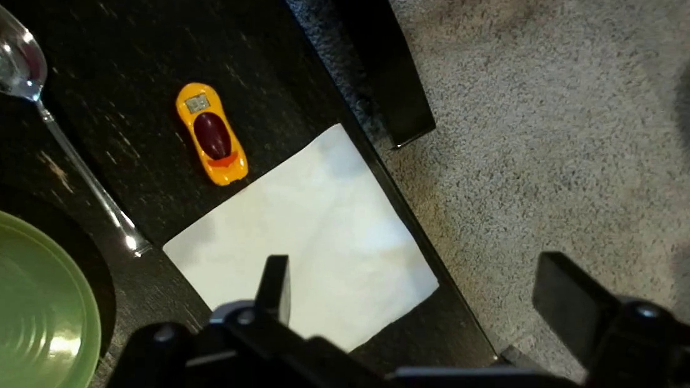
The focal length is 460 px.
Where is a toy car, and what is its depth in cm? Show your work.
Location: (212, 136)
Edge pixels: (188, 83), (234, 180)
Size in the image = √((234 - 188)² + (180 - 83)²) = 107 px
True size ≈ 7.4 cm
Depth = focal length · true size / size in the image = 460 · 7.4 / 107 = 31.8 cm
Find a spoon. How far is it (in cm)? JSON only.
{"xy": [55, 126], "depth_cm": 30.9}
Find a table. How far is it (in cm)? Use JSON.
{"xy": [131, 44], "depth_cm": 31.6}
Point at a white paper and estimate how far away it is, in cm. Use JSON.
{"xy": [312, 237], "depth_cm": 36.6}
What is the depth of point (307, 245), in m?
0.365
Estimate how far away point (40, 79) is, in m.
0.300
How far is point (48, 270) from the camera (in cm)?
32.6
